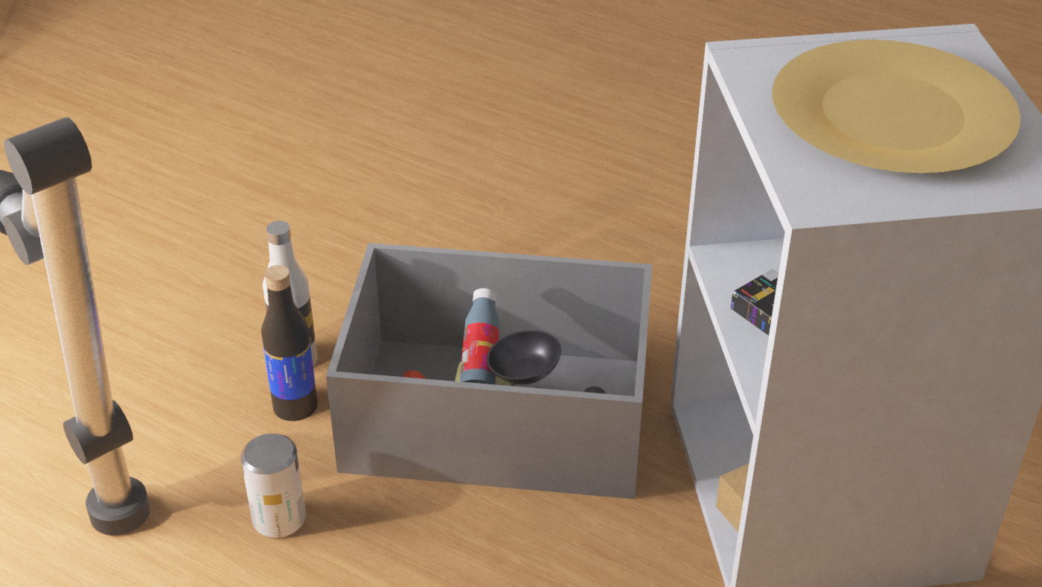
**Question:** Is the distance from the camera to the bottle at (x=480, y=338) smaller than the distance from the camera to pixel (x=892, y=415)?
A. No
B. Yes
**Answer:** A

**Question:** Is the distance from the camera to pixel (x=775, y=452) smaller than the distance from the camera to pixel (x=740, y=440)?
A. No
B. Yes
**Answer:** B

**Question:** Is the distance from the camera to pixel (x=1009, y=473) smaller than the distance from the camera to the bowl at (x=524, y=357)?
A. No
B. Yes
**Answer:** B

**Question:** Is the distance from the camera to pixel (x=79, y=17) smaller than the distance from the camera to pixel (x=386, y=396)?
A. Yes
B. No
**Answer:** B

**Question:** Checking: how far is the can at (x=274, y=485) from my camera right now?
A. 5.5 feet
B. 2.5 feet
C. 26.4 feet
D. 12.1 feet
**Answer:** A

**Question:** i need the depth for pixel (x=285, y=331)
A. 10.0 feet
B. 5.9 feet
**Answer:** B

